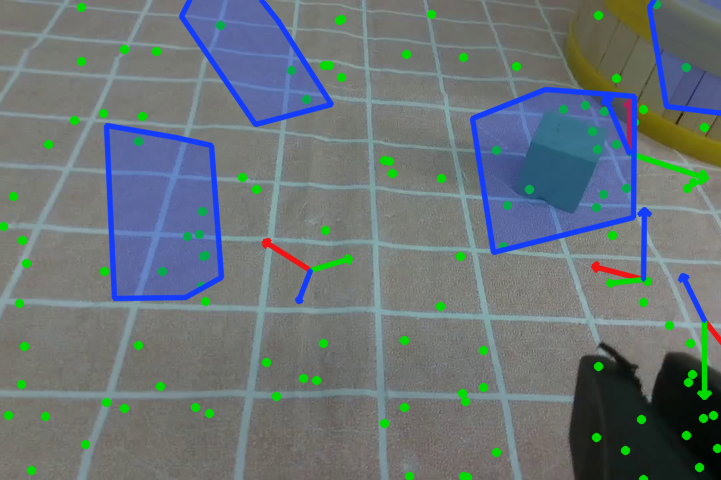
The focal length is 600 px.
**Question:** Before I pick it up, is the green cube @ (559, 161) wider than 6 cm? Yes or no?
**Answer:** No.

